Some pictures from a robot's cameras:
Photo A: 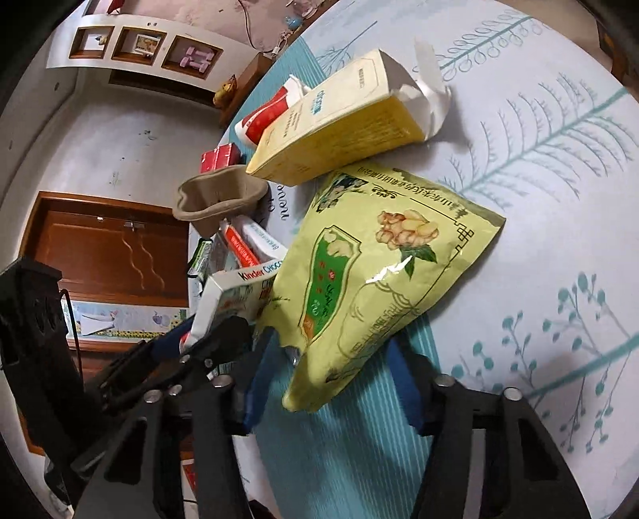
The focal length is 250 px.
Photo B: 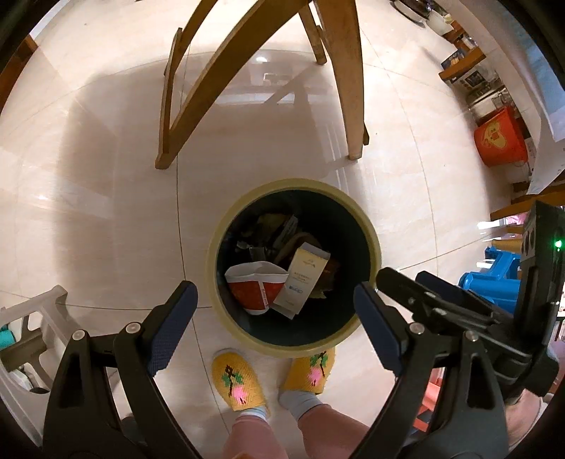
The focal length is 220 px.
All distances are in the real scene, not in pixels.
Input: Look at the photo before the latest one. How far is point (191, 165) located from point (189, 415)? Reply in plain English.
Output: It's about 2775 mm.
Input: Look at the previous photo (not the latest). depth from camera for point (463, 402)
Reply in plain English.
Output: Around 63 mm.
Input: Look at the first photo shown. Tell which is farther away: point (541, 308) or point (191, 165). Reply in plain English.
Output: Point (191, 165) is deeper.
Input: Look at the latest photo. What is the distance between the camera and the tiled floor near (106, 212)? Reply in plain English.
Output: Approximately 469 mm.
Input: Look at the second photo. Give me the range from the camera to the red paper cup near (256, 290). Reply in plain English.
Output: 347 mm or so.
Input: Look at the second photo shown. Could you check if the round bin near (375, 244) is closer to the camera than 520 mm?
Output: yep
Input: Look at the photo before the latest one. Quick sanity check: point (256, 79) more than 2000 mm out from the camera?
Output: nope
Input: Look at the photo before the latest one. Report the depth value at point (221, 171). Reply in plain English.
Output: 237 mm from the camera.
